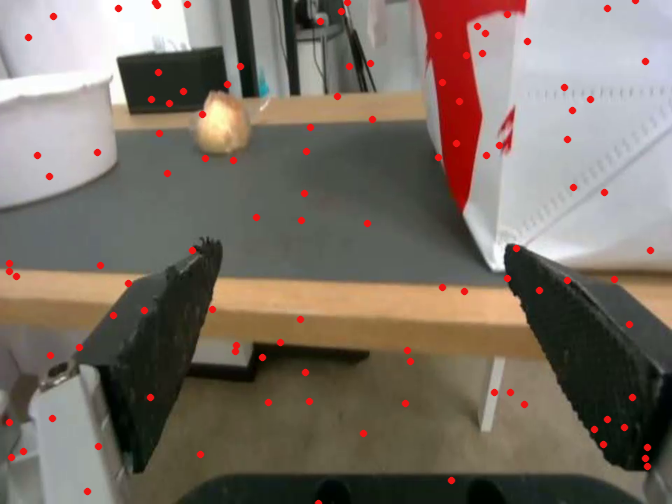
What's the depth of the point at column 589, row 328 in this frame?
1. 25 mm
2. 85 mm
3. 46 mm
2
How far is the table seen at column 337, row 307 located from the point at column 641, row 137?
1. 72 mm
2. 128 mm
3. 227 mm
3
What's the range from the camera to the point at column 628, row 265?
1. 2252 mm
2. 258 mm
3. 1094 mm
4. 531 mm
2
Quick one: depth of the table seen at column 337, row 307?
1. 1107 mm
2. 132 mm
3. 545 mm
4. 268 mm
4
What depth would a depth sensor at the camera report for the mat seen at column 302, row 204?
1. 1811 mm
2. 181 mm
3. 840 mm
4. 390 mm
4
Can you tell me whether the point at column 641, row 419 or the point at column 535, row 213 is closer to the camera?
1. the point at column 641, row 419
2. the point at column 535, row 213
1
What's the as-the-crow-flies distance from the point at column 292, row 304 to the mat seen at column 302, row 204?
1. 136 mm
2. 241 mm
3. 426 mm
1
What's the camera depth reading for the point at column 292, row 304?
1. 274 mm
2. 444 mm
1
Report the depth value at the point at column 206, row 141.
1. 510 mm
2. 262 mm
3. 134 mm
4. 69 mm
1
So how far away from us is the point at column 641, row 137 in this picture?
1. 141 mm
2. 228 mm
2
